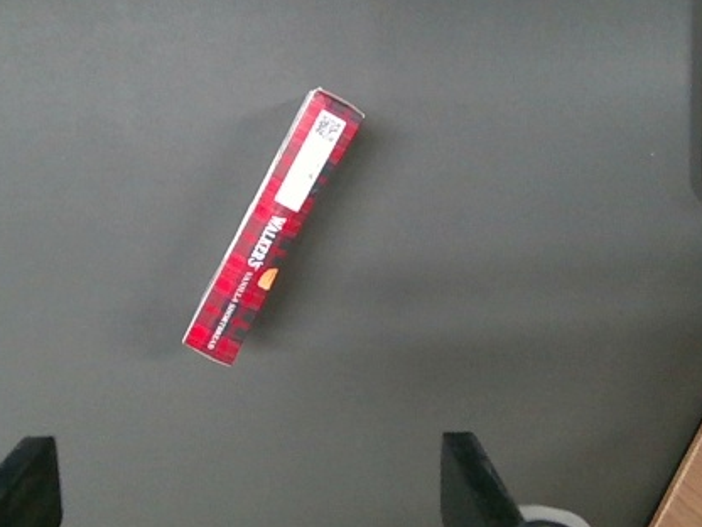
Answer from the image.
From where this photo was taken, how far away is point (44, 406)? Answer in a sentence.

Along the camera's viewing axis, point (44, 406) is 56.6 centimetres out.

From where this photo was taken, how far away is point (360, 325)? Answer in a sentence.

Along the camera's viewing axis, point (360, 325) is 57.8 centimetres out.

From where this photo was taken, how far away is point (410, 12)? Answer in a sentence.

Along the camera's viewing axis, point (410, 12) is 52.6 centimetres out.

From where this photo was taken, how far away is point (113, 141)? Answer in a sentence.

Along the camera's viewing axis, point (113, 141) is 52.3 centimetres out.

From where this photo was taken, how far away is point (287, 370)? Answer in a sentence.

Along the camera's viewing axis, point (287, 370) is 58.0 centimetres out.

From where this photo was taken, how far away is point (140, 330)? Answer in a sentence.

Along the camera's viewing axis, point (140, 330) is 56.1 centimetres out.

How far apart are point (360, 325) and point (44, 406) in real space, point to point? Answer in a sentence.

The actual distance between point (360, 325) and point (44, 406) is close to 28.9 centimetres.

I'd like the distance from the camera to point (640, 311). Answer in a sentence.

The distance from the camera to point (640, 311) is 59.9 centimetres.

